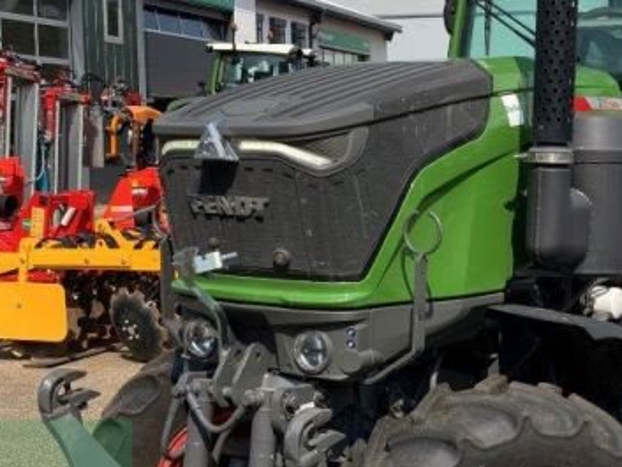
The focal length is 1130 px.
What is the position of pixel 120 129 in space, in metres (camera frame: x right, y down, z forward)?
(-1.80, -0.98, 11.20)

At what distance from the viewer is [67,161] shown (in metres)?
10.7

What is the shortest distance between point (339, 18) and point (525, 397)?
28.4 metres

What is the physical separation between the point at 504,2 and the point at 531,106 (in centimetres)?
110

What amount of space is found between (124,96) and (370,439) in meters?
9.00

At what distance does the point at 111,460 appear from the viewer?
3.23 m

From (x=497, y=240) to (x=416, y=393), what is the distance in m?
0.55

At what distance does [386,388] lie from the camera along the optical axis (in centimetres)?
346

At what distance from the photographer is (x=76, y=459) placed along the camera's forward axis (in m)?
3.19

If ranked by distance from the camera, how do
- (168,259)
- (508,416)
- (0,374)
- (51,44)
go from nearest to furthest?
1. (508,416)
2. (168,259)
3. (0,374)
4. (51,44)

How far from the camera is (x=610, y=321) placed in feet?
12.0

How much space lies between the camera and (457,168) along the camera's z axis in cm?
334

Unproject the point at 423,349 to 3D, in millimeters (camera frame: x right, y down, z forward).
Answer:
(334, 345, 3346)

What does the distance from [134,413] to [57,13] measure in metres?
17.5

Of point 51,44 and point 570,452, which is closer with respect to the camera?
point 570,452

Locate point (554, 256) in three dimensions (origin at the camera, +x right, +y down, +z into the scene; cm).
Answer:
(71, 7, 327)

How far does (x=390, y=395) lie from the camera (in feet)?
11.4

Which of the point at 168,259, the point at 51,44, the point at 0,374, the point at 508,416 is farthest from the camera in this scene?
the point at 51,44

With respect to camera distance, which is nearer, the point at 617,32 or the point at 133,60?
the point at 617,32

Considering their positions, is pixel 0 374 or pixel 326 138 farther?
pixel 0 374

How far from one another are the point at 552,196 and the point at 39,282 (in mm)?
6025

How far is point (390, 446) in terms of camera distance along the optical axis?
3002 millimetres

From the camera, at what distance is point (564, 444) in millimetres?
3009
